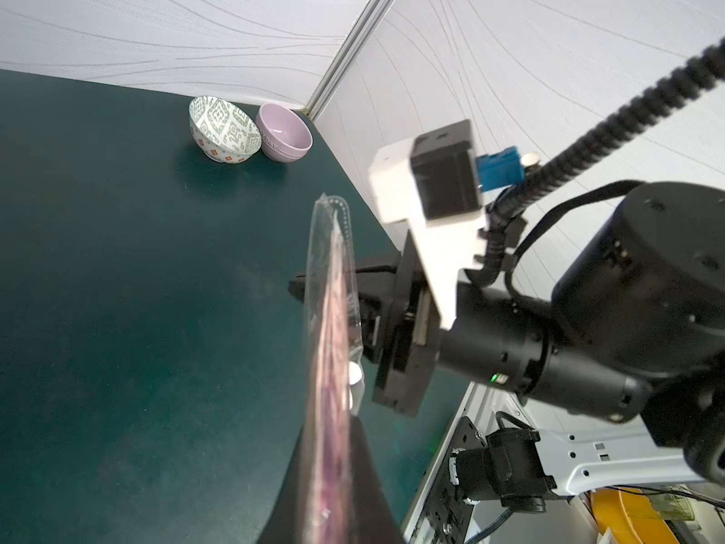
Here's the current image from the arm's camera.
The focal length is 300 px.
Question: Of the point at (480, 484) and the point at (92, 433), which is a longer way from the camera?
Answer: the point at (480, 484)

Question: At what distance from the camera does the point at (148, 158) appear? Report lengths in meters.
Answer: about 0.403 metres

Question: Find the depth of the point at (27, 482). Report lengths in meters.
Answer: about 0.208 metres

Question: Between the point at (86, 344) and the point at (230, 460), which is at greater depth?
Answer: the point at (230, 460)

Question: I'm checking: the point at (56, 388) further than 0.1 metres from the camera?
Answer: yep

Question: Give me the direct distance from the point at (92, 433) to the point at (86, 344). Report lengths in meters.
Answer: about 0.076 metres

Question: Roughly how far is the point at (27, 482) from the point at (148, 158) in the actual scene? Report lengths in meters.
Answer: about 0.364 metres

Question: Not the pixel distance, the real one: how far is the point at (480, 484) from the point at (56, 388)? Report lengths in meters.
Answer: about 0.527 metres

